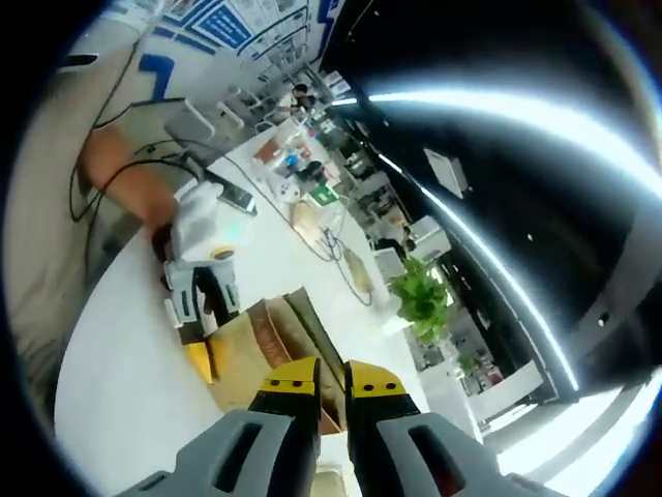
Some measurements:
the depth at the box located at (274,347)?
roughly 0.15 meters
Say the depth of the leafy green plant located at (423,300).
roughly 0.78 meters
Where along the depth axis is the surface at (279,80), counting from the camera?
roughly 3.71 meters
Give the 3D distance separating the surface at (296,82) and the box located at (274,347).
roughly 5.98 meters
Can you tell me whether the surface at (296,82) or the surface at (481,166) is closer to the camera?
the surface at (481,166)
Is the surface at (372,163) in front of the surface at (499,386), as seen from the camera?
no
